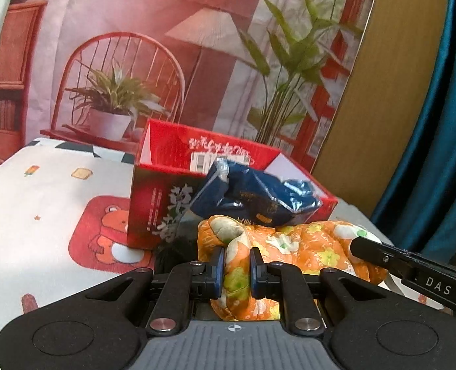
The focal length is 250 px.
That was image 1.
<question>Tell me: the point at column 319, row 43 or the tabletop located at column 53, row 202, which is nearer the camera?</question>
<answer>the tabletop located at column 53, row 202</answer>
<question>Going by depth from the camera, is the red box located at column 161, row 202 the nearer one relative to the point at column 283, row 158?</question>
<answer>yes</answer>
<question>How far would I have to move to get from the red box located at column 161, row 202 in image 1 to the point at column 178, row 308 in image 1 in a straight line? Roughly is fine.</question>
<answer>around 9 inches</answer>
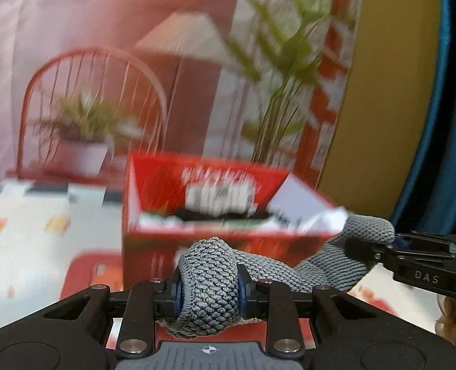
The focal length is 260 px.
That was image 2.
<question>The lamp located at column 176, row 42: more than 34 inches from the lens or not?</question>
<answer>no</answer>
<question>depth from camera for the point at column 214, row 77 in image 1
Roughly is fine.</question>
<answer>around 27 inches</answer>
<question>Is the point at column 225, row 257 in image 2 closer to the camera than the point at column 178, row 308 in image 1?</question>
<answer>no</answer>
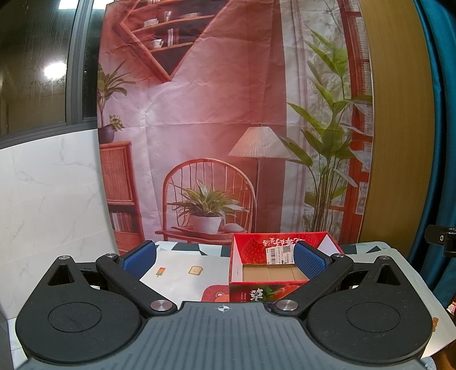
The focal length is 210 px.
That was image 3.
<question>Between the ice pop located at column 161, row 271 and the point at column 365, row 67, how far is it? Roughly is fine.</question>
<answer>around 44 inches</answer>
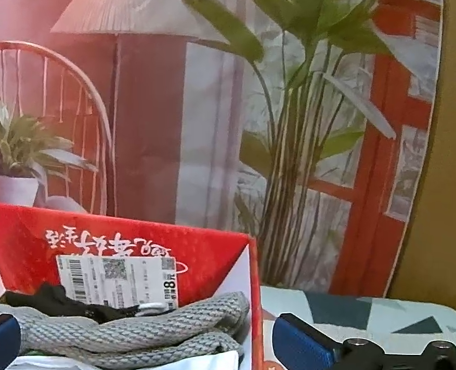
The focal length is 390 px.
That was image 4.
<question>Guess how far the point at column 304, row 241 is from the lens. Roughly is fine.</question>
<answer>around 25 inches</answer>
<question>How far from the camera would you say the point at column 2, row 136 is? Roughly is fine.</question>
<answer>around 24 inches</answer>
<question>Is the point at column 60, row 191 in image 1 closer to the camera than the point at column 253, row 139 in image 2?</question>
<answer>yes</answer>
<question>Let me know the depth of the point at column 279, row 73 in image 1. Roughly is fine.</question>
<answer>around 28 inches</answer>
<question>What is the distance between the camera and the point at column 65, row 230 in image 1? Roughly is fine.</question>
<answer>around 12 inches</answer>
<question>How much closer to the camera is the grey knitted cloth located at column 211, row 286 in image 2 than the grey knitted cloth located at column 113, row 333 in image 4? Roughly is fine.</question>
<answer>4 inches</answer>
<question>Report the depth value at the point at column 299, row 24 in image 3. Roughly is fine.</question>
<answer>around 25 inches</answer>
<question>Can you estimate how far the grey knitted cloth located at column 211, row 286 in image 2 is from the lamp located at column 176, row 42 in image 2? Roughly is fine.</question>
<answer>around 24 inches</answer>
